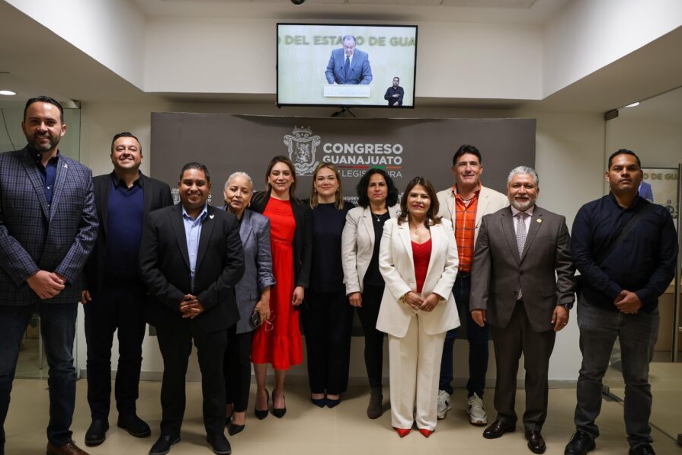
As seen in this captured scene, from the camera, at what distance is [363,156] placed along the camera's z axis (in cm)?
441

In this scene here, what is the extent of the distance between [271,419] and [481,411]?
1533 millimetres

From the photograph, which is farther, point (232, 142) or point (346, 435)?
point (232, 142)

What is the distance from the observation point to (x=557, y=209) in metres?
4.71

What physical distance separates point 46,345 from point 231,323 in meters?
1.01

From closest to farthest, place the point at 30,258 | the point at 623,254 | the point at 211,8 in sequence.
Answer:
1. the point at 30,258
2. the point at 623,254
3. the point at 211,8

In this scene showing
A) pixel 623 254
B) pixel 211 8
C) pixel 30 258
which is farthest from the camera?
pixel 211 8

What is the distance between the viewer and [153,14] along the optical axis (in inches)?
166

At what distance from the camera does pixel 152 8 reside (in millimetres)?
4095

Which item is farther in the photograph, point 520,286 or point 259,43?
point 259,43

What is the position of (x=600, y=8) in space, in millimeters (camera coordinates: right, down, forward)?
(1773, -1500, 3493)

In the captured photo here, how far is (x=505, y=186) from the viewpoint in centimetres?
442

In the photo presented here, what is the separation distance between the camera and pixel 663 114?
388 centimetres

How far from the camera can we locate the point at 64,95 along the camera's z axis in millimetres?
4352

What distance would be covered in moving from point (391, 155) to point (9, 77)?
300 cm

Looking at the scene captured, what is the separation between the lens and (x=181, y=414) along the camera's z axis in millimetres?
3147

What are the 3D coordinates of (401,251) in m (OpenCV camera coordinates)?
(0.40, 0.16, 3.35)

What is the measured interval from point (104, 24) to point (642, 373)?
421cm

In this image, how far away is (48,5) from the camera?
2800 millimetres

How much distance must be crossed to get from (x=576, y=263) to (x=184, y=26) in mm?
3582

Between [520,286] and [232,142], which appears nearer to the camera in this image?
[520,286]

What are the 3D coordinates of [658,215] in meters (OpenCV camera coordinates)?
(1.91, -0.07, 3.09)

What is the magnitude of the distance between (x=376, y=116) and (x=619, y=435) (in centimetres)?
310
